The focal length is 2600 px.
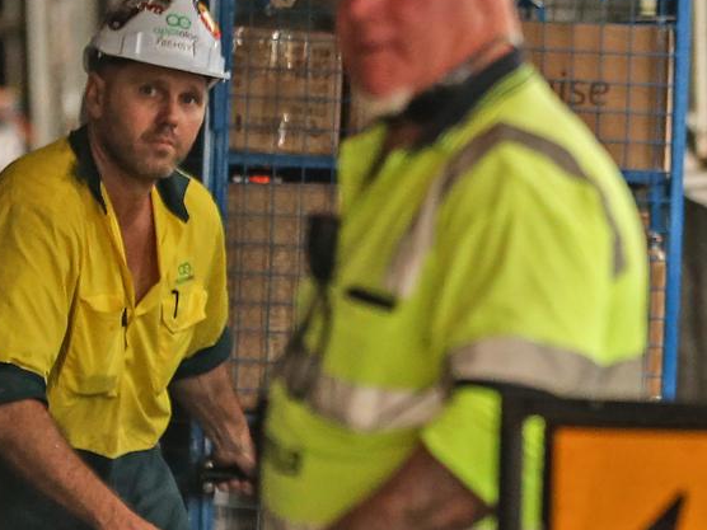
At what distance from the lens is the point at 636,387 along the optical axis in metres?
3.65

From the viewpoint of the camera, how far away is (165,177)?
576 centimetres

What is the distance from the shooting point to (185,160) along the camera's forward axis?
6690 mm

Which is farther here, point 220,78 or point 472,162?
point 220,78

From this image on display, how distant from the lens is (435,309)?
3496 millimetres

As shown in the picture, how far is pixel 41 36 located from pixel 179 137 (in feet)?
87.8

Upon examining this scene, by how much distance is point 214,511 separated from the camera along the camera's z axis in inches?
249

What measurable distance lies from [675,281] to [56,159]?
5.35 ft

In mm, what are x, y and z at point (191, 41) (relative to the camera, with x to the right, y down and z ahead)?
(-354, -488, 5662)

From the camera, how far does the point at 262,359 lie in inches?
253

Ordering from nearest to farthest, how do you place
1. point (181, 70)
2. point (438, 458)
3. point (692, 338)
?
point (438, 458) < point (181, 70) < point (692, 338)

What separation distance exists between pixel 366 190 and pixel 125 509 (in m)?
1.80

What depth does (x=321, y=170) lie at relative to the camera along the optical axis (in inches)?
255

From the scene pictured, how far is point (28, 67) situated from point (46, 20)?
146 cm

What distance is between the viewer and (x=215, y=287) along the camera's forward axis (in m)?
5.94

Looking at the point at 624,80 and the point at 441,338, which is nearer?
the point at 441,338

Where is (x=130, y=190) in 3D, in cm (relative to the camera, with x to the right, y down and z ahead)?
(-48, -16, 564)

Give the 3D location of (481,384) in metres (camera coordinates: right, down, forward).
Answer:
(0.17, 0.15, 3.36)

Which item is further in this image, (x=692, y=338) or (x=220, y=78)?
(x=692, y=338)

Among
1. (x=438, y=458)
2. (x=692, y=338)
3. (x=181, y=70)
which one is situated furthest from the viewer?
(x=692, y=338)

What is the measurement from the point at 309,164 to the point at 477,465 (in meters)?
3.04

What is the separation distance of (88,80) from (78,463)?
1.01 meters

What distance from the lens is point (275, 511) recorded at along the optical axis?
385 cm
